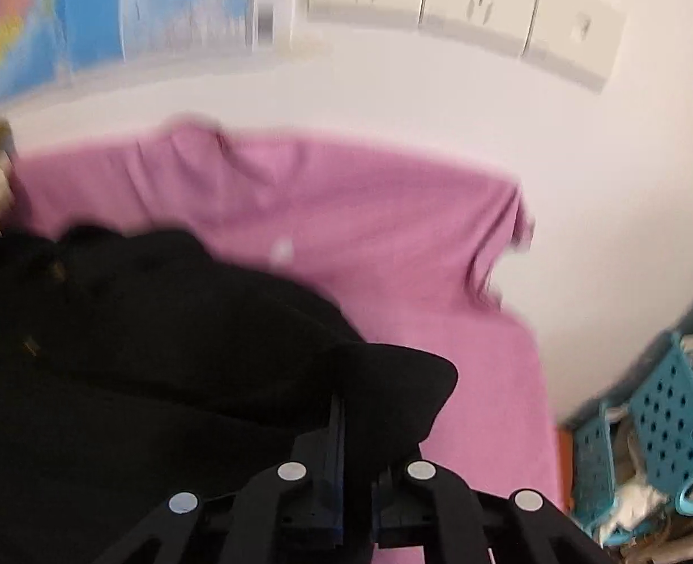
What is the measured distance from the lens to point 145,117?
0.28 meters

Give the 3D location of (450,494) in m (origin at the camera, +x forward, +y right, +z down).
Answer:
(0.065, 0.024, 0.047)

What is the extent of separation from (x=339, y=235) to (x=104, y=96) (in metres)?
0.29

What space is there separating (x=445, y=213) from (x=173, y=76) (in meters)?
0.28

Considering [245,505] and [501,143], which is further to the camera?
[501,143]

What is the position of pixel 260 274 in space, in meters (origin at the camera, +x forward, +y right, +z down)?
(0.241, -0.061, -0.006)

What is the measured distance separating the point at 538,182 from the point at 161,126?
37.0 centimetres

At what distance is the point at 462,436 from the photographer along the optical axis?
0.592 ft

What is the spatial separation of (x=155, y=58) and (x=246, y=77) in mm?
95

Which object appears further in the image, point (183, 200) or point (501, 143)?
point (183, 200)

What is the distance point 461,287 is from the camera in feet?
1.01

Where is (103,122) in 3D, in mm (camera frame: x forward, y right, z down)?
(276, -259, -179)

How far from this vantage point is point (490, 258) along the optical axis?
1.026 ft

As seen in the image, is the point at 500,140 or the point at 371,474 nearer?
the point at 371,474

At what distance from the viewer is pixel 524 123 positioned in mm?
252

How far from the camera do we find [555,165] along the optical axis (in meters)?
0.27

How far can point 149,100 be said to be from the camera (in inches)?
10.35

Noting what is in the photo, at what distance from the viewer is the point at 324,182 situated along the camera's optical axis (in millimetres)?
298

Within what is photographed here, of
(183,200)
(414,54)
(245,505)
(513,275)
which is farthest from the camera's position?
(513,275)

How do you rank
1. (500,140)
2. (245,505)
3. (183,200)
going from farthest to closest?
(183,200) > (500,140) > (245,505)

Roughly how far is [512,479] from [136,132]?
434 mm

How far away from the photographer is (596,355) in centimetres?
45.1

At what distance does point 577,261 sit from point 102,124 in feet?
1.82
